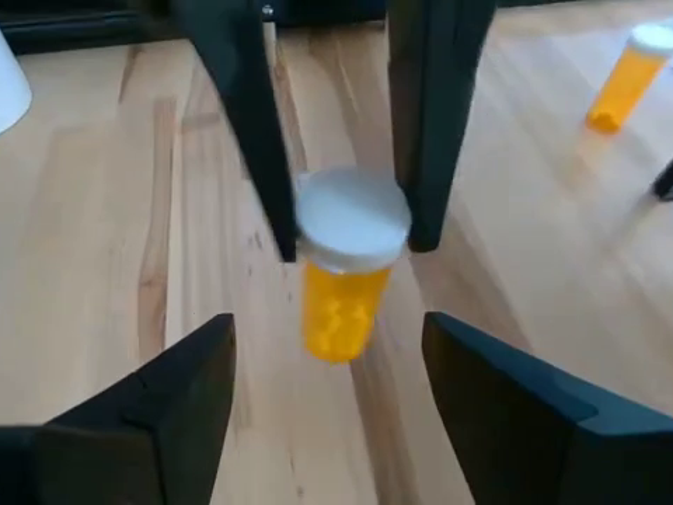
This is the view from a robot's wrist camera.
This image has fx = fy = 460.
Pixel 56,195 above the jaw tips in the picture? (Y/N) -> Y
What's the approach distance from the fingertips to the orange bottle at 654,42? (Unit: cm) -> 19.0 cm
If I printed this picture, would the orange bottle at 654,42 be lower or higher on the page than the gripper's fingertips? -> higher
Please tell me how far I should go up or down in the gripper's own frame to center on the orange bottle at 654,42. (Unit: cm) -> up 7.8 cm
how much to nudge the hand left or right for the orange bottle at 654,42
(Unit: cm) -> right 19.6 cm
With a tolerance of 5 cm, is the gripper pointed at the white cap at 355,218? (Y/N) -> Y
